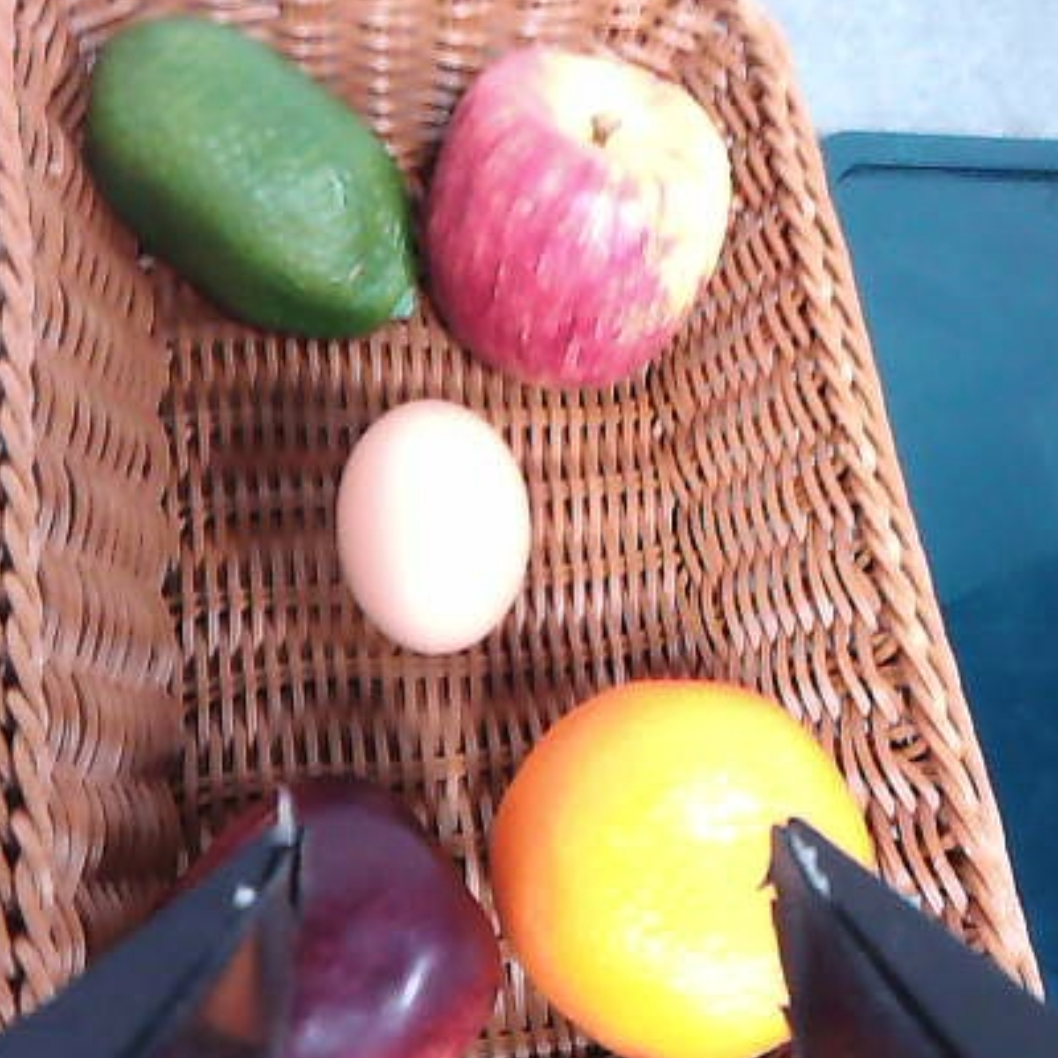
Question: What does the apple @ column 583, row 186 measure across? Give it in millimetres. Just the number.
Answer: 67

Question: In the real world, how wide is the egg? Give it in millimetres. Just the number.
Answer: 43

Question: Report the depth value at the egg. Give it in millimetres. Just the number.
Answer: 258

